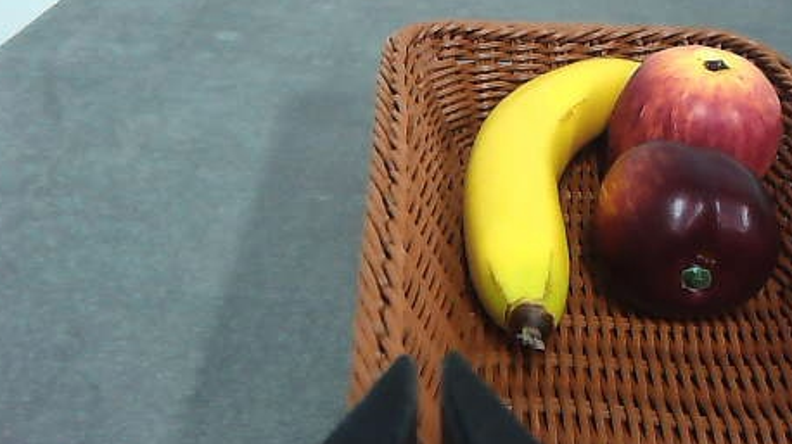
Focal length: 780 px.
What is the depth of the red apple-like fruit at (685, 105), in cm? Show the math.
Real size ≈ 6.4 cm
Edge pixels: (619, 97), (780, 117)
Size in pixels = √((780 - 619)² + (117 - 97)²) = 162 px
Distance from the camera = focal length · real size / size in pixels = 780 · 6.4 / 162 = 30.8 cm
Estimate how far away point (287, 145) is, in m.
0.40
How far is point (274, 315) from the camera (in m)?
0.30
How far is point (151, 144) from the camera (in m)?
0.40
